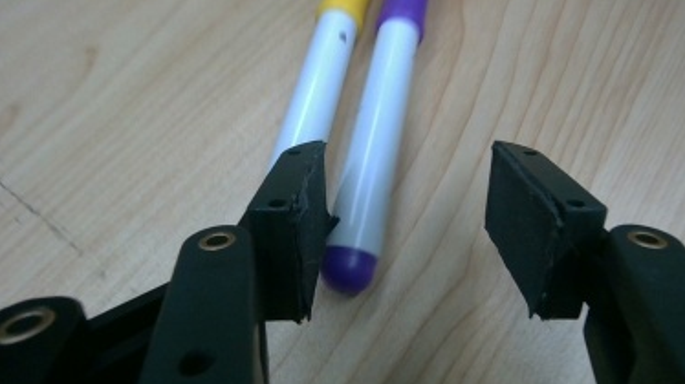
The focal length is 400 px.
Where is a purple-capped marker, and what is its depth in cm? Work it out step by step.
Pixel: (376, 152)
Edges: (355, 125), (401, 135)
Apparent span = sqrt((401 - 355)^2 + (135 - 125)^2) = 47 px
True span ≈ 1.4 cm
Distance = focal length * true span / apparent span = 400 * 1.4 / 47 = 11.9 cm
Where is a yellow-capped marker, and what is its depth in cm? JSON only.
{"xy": [321, 79], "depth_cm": 12.7}
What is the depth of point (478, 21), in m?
0.15
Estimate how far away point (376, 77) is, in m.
0.12
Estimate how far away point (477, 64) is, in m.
0.14
